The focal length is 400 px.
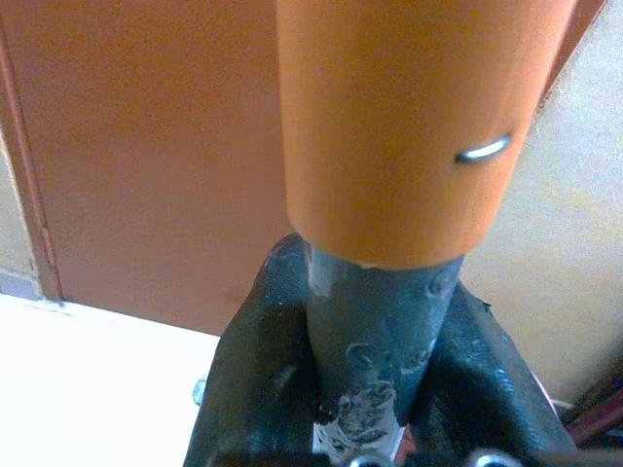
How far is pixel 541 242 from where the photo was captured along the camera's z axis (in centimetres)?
74.2

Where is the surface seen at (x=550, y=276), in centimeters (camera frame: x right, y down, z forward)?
(47.0, 8.5, 78.9)

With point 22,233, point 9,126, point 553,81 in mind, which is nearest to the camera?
point 553,81

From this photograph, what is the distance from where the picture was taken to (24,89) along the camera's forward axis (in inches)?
25.91

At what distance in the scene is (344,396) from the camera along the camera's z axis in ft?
0.213

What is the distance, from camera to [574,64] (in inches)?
22.04

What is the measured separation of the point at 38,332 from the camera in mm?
881

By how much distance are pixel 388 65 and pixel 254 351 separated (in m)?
0.043

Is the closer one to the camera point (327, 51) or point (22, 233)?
point (327, 51)

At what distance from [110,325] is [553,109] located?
3.285ft

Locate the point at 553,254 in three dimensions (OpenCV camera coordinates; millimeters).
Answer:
(456, 38, 755)

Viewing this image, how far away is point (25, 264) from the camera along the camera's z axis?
892 mm

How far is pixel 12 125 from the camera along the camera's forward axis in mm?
695

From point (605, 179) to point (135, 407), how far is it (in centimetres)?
98.6

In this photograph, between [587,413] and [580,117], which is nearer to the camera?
[580,117]

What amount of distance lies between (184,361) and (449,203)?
971 millimetres

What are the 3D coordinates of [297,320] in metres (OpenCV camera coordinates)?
(-0.003, 0.014, 0.064)

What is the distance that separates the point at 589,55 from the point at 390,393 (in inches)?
26.50

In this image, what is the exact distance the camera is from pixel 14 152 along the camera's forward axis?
2.387 feet

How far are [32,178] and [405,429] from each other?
900 mm

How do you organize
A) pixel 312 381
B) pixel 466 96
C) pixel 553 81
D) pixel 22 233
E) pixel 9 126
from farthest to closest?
pixel 22 233, pixel 9 126, pixel 553 81, pixel 312 381, pixel 466 96

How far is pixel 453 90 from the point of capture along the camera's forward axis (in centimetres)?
4.4

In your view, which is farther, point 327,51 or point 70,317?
point 70,317
